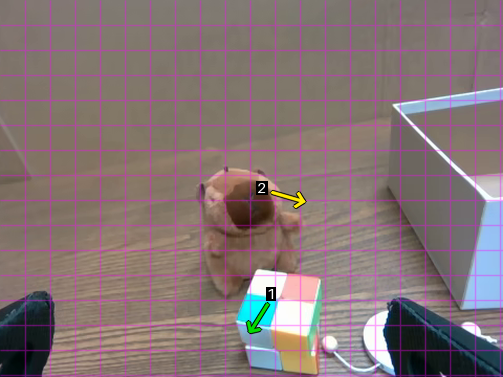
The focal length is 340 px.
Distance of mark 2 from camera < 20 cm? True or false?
false

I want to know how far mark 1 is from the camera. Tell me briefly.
The estimated depth of mark 1 from the camera is 22.9 cm.

